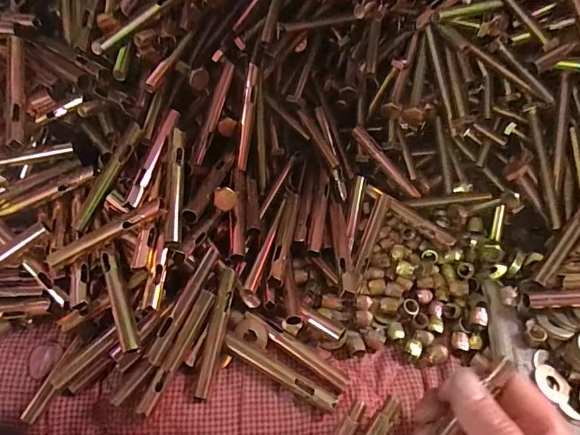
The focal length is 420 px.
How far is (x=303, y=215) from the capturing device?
342mm

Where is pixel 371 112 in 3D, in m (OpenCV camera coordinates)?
(0.071, -0.092, 0.372)

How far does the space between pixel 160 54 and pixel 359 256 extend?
0.706 feet

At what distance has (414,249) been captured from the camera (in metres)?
0.355

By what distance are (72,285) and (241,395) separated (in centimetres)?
13.4

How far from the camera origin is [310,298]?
0.313 meters

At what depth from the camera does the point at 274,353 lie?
0.292 metres

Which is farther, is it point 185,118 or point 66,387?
point 185,118

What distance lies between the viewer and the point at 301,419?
0.887 ft

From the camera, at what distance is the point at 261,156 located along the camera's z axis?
0.356 m

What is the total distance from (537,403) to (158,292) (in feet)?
0.747

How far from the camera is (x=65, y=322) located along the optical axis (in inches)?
10.98

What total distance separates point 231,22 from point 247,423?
1.002 ft

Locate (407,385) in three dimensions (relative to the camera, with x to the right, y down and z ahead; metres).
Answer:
(0.080, 0.115, 0.290)

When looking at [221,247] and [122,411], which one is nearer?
[122,411]

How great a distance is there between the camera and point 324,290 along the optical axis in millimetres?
325

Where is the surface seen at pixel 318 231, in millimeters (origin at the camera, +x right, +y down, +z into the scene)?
(23, 11, 333)

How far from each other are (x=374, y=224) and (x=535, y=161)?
0.449 feet

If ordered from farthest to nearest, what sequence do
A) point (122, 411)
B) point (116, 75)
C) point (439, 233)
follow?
point (439, 233) > point (116, 75) > point (122, 411)

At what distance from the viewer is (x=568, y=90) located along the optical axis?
0.328 metres

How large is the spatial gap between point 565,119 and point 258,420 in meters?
0.318

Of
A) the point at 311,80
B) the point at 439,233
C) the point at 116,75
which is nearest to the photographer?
the point at 116,75
